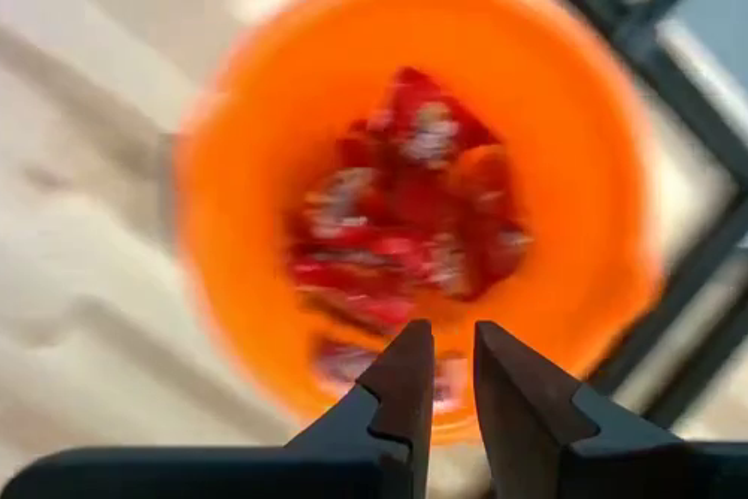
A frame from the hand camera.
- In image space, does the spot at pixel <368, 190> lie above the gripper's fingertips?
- Yes.
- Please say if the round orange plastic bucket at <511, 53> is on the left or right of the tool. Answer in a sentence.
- Horizontally, the round orange plastic bucket at <511, 53> is offset from the gripper to the right.
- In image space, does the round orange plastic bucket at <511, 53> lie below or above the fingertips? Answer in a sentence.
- The round orange plastic bucket at <511, 53> appears above the fingertips in the camera image.
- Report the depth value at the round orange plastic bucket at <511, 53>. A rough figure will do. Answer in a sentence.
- Measured from the camera, the round orange plastic bucket at <511, 53> is 0.18 m away.
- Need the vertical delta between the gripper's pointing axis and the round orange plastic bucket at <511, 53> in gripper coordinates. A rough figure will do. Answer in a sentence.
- In the gripper's frame, the round orange plastic bucket at <511, 53> sits relative to its pointing line, up or down, at 0.07 m up.
